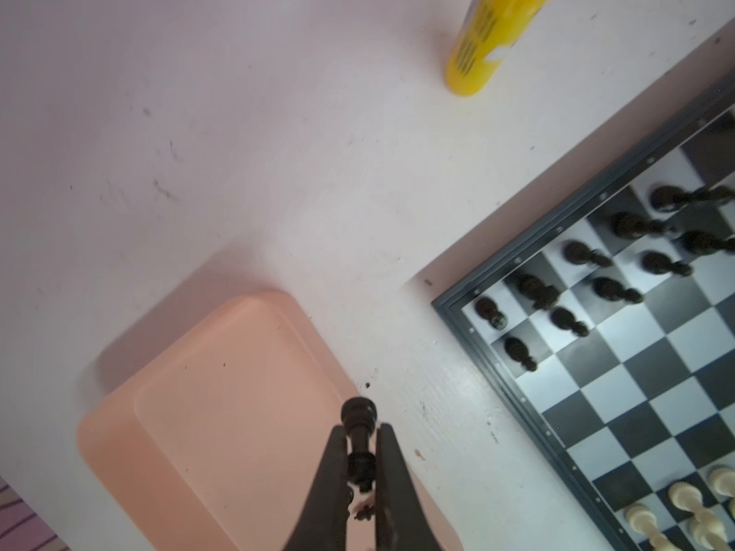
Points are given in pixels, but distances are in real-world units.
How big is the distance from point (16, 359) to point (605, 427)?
451 mm

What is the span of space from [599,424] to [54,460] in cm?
43.8

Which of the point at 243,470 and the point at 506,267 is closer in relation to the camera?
the point at 506,267

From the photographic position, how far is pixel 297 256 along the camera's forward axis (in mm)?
216

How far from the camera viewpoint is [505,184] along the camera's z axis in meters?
0.197

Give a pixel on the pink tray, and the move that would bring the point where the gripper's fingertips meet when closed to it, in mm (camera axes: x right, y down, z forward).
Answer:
(219, 430), offset (-115, 67, 151)

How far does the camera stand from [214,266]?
22.3cm

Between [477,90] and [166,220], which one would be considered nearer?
[477,90]

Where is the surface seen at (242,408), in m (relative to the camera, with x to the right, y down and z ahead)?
(-0.098, 0.098, 0.240)

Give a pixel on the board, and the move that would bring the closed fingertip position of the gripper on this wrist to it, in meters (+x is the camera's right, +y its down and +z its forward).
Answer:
(686, 306), offset (0.185, -0.033, 0.087)

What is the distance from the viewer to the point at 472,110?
0.190 m

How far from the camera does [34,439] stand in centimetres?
26.7

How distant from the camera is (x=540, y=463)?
0.757 feet

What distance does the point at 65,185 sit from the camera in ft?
0.725

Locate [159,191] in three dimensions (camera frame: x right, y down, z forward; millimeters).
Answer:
(-150, -56, 216)

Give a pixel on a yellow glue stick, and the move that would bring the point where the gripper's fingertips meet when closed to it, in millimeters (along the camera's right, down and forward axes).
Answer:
(481, 42), offset (52, -142, 37)

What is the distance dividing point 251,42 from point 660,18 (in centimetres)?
23.8

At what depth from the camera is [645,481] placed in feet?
0.671

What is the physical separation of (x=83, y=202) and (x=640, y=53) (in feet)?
1.231

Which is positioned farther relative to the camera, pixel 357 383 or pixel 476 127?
pixel 357 383
